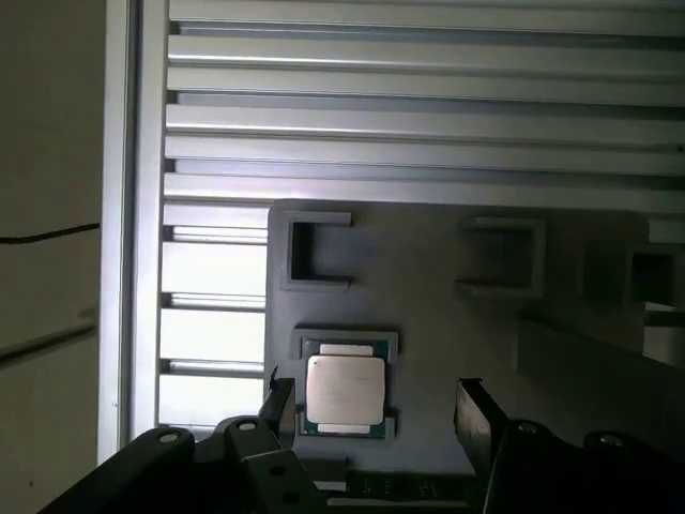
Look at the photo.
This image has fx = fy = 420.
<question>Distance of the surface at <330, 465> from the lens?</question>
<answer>238 mm</answer>
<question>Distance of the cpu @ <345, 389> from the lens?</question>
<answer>228 mm</answer>
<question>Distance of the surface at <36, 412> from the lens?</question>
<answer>1103 mm</answer>
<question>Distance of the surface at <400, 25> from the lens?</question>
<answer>243 mm</answer>
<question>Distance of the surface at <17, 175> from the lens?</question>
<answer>1070 mm</answer>
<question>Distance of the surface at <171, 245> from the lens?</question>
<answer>249 mm</answer>
